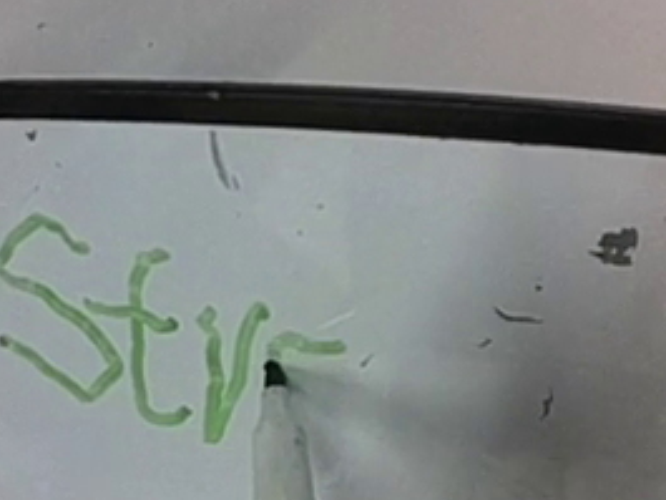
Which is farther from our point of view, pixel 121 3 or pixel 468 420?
pixel 121 3

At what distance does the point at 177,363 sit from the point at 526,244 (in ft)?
0.195

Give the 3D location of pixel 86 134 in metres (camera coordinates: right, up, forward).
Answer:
(-0.038, 0.018, 0.128)

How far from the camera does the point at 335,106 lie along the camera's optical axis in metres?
0.121

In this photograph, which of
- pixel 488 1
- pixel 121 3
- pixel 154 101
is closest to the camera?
pixel 154 101

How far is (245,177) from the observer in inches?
4.98

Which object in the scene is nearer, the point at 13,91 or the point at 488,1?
the point at 13,91

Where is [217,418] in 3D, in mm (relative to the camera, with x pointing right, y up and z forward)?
(-19, -28, 143)

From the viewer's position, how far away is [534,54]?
16.24 inches

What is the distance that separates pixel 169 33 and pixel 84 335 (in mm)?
340

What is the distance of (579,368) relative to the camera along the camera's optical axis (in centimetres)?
12.9

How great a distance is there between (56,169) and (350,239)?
47 mm

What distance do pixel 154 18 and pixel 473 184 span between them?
0.378 metres

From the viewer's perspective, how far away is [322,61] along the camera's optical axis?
1.388 feet

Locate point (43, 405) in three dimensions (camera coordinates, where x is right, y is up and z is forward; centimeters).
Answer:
(-5.2, -2.8, 14.8)

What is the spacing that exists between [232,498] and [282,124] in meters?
0.068

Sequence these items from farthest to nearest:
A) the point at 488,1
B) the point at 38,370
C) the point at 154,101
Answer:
the point at 488,1 > the point at 38,370 > the point at 154,101

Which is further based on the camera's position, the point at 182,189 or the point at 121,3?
the point at 121,3

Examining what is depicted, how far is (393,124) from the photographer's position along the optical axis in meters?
0.120

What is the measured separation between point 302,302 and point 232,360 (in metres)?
0.016

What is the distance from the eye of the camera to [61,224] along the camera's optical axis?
134mm

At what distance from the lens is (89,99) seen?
126 millimetres

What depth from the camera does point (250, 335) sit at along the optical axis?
0.446 feet
